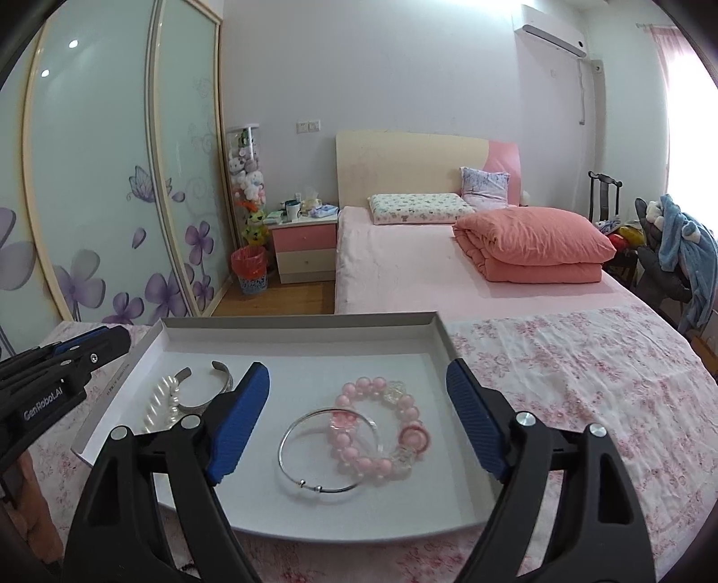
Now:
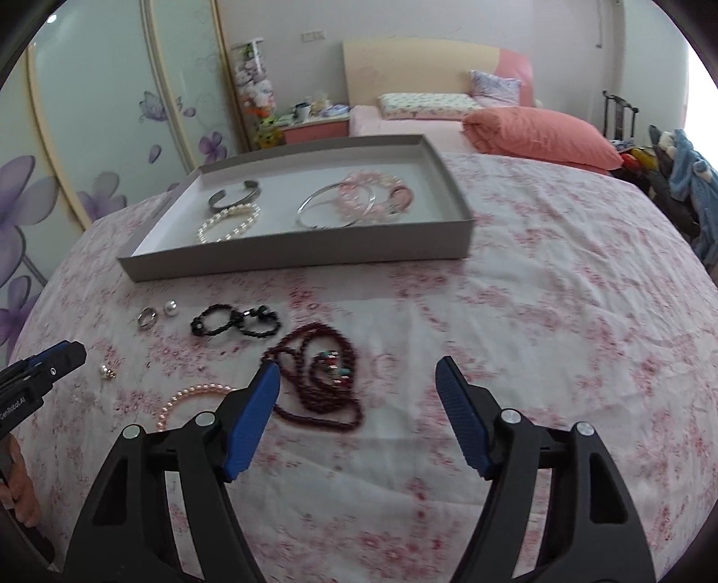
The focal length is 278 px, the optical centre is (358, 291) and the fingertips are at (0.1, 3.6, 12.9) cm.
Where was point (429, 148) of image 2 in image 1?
[442, 329]
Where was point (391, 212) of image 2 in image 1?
[402, 463]
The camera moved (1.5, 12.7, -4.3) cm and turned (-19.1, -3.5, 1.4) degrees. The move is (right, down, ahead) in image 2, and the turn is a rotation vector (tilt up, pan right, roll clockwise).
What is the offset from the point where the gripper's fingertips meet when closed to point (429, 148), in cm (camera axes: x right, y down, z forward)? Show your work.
Same point in image 1: (442, 329)
Lens distortion: too large to triangulate
Estimated depth ≈ 28.4 cm
Right of the camera ≈ 8.3 cm
Down from the camera ≈ -16.6 cm
From the fingertips = (right, down, depth) − fingertips = (8.3, -16.6, 28.4) − (0.1, 3.6, 12.9) = (8.2, -20.2, 15.5) cm
Is that point where the fingertips would close? no
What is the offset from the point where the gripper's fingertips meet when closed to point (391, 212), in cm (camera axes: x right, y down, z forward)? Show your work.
Same point in image 1: (402, 463)
Lens distortion: too large to triangulate
Estimated depth ≈ 23.4 cm
Right of the camera ≈ 2.9 cm
Down from the camera ≈ -6.8 cm
From the fingertips = (right, down, depth) − fingertips = (2.9, -6.8, 23.4) − (0.1, 3.6, 12.9) = (2.8, -10.4, 10.5) cm
Is that point where the fingertips would close? no
